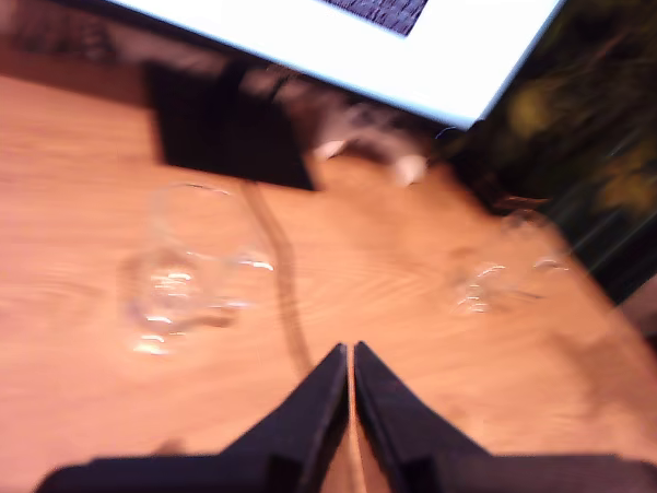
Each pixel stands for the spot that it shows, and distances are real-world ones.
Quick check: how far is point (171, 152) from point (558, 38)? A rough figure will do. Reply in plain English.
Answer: Taking depth into account, point (171, 152) and point (558, 38) are 48 cm apart.
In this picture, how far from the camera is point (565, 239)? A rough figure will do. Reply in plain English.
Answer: The image puts point (565, 239) at a depth of 78 cm.
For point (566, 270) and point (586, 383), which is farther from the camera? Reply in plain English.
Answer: Of point (566, 270) and point (586, 383), the more distant from the viewpoint is point (566, 270).
